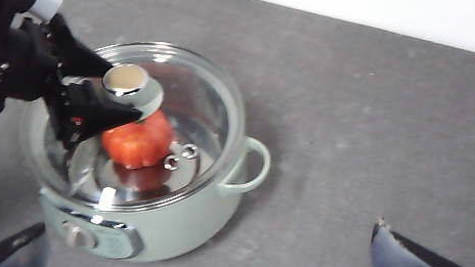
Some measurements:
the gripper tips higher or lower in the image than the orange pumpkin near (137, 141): lower
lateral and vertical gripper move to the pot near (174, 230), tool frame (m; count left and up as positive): (0.038, -0.181)
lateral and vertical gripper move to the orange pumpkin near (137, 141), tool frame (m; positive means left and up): (0.085, -0.115)
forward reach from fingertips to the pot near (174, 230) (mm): 297
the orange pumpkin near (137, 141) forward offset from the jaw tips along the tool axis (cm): 38.4
